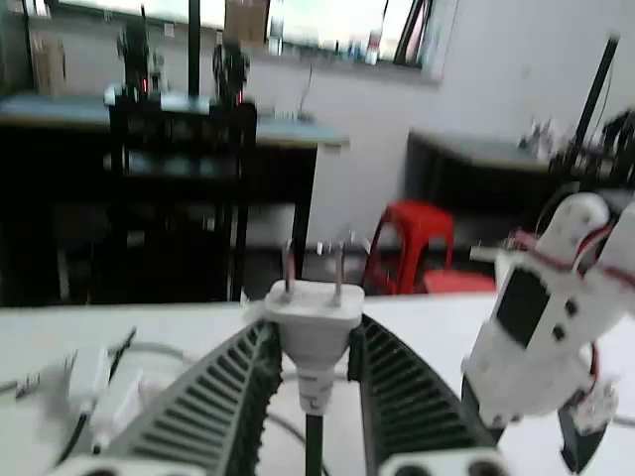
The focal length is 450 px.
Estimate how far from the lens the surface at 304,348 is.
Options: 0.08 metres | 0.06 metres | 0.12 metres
0.12 metres
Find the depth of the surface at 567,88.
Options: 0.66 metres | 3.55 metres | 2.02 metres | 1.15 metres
2.02 metres
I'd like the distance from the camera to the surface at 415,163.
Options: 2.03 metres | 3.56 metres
2.03 metres
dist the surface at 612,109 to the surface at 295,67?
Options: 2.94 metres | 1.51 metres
1.51 metres
